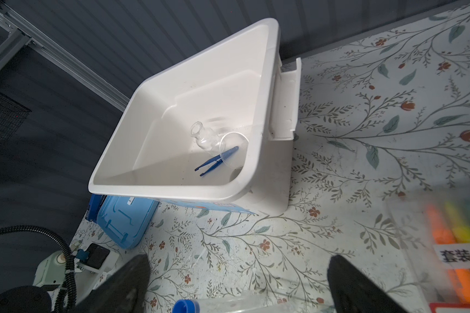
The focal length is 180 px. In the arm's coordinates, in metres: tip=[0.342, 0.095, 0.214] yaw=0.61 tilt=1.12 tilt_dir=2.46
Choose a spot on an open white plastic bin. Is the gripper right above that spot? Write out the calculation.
Open white plastic bin: pixel (185, 85)
Spot straight below the gripper: (311, 279)
Error right in the picture ≈ -0.150 m
Error up in the picture ≈ 0.310 m
Picture right, in the arm's axes = (cos(yaw), sin(yaw)) = (cos(0.61), sin(0.61)) = (0.820, 0.573)
Picture up, in the arm's axes = (-sin(yaw), cos(yaw)) = (-0.573, 0.820)
Move = error right × picture right + error up × picture up = -0.150 × (0.820, 0.573) + 0.310 × (-0.573, 0.820) = (-0.301, 0.168) m
New position = tip + move = (0.342, 0.095) + (-0.301, 0.168) = (0.041, 0.263) m
Length of the move = √((-0.301)² + 0.168²) = 0.345 m
Lined up (within 0.02 m)? 0.345 ≥ 0.02, so no
